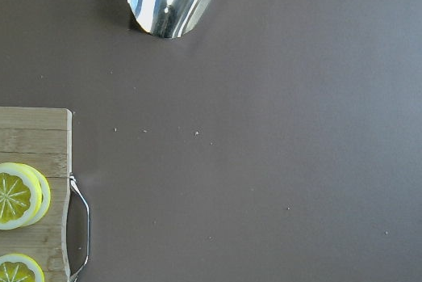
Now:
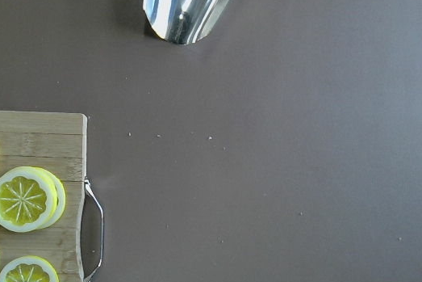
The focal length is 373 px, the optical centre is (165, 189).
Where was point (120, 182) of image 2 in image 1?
[106, 178]
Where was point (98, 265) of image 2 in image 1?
[85, 262]
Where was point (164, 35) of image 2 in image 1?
[149, 29]
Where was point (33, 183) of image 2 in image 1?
[17, 180]
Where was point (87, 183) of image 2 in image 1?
[72, 180]
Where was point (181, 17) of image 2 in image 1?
[166, 10]
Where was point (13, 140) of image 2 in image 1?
out of view
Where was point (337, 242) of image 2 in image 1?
[324, 236]
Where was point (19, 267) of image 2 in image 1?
[4, 265]
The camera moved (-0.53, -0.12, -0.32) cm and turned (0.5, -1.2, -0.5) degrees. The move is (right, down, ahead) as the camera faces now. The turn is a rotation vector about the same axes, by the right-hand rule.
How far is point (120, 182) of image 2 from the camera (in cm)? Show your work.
Match in image 1: (106, 178)
Lens distortion: small
Without the rotation = (106, 178) rotated by (-0.5, 1.2, 0.5) degrees = (114, 181)
Shift in x = 114 - 120 = -6 px, too small to triangulate
Depth by eye: about 37.7 cm
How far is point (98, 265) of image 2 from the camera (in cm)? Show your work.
Match in image 1: (85, 262)
Lens distortion: small
Without the rotation = (85, 262) rotated by (-0.5, 1.2, 0.5) degrees = (92, 264)
Shift in x = 92 - 98 = -6 px, too small to triangulate
Depth by eye: about 37.4 cm
